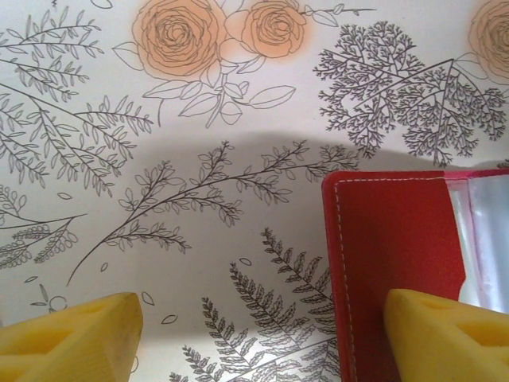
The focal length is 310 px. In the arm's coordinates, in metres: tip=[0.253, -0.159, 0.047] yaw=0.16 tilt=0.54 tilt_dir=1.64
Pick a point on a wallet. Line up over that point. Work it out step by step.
Wallet: pixel (406, 230)
Going straight down, the gripper lands at: (258, 282)
Error right in the picture ≈ 0.053 m
Error up in the picture ≈ 0.021 m
Picture right, in the arm's axes = (cos(yaw), sin(yaw)) = (cos(0.16), sin(0.16)) = (0.987, 0.159)
Picture up, in the arm's axes = (-sin(yaw), cos(yaw)) = (-0.159, 0.987)
Move = error right × picture right + error up × picture up = 0.053 × (0.987, 0.159) + 0.021 × (-0.159, 0.987) = (0.049, 0.029) m
Target = tip + move = (0.253, -0.159) + (0.049, 0.029) = (0.302, -0.130) m
Length of the move = √(0.049² + 0.029²) = 0.057 m
Already lined up (within 0.02 m)? 0.057 ≥ 0.02, so no
